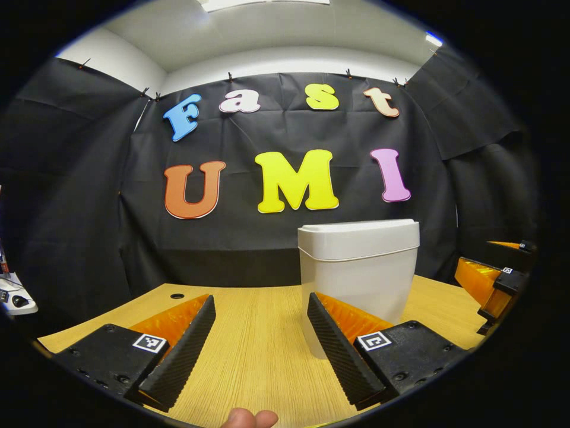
Measure how far the surface at (299, 88) and the surface at (359, 200) are from each other.
=> 75.8 cm
Depth reading at the surface at (284, 240)?
=> 74.5 cm
What's the length of the vector from the surface at (284, 240) to the surface at (341, 250)?
=> 53.2 cm
Calculate the distance from the surface at (357, 115) to the surface at (252, 142).
=> 57.7 cm
The surface at (341, 250) or the surface at (146, 239), farther from camera?
=> The surface at (146, 239)
